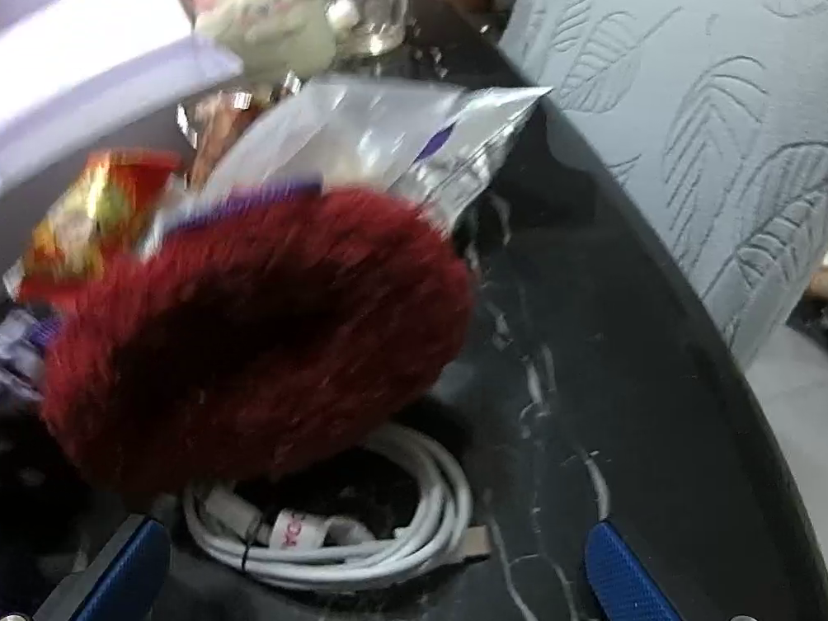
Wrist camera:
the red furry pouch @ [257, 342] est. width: 6 cm
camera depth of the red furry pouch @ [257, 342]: 10 cm
